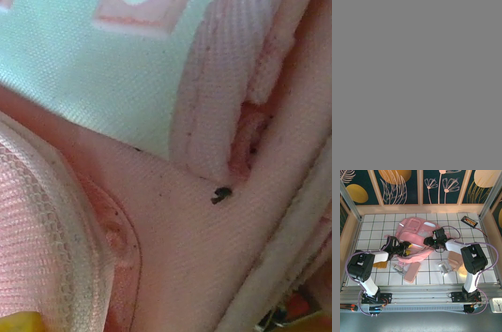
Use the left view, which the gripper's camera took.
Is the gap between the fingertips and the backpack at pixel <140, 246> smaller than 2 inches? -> yes
